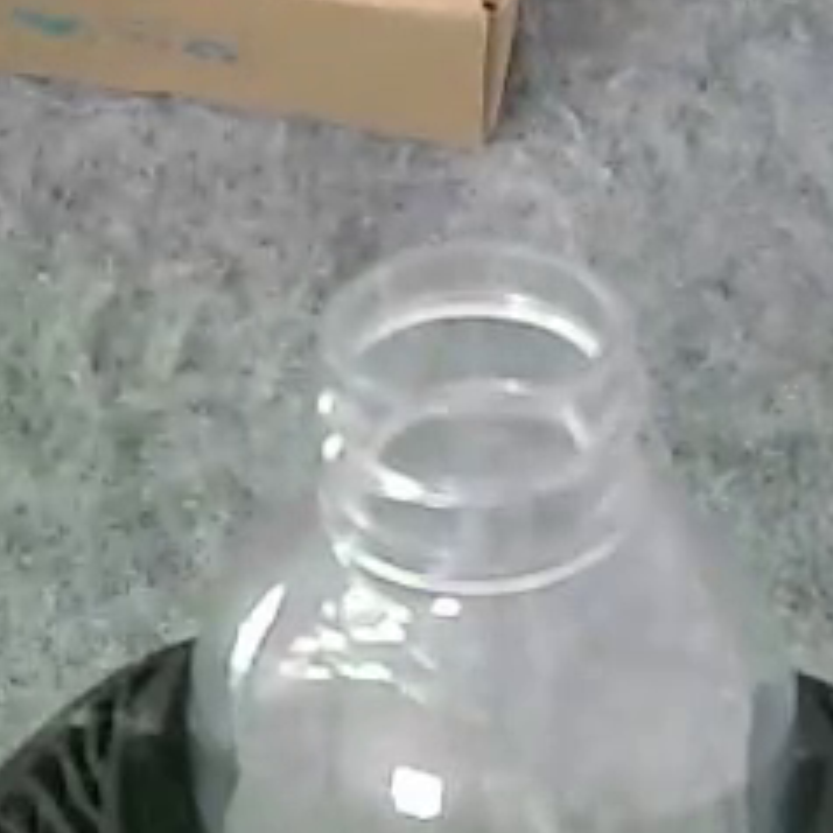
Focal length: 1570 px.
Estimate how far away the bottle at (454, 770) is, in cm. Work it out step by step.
Actual size ≈ 4.7 cm
Endpoints: (201, 770), (778, 770)
Size in the image = 778 - 201 = 577 px
Depth = focal length * actual size / size in the image = 1570 * 4.7 / 577 = 12.8 cm
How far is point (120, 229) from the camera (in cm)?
24.9
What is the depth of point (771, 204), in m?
0.25
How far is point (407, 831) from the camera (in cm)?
12.9
